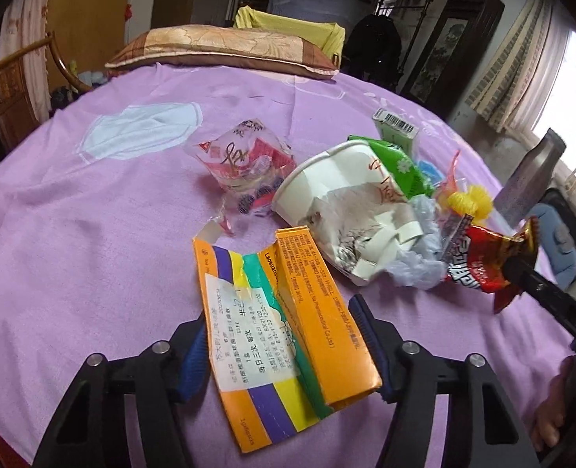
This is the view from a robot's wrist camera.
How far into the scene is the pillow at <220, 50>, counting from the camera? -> 425 mm
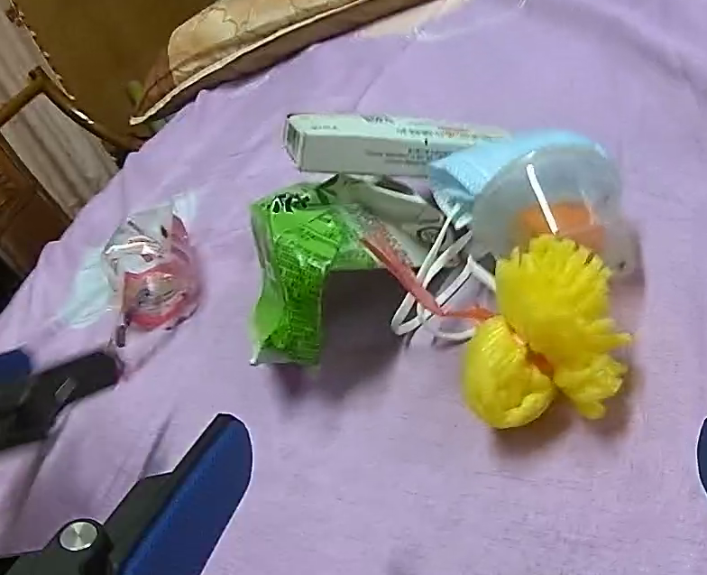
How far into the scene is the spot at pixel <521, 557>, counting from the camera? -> 131 mm
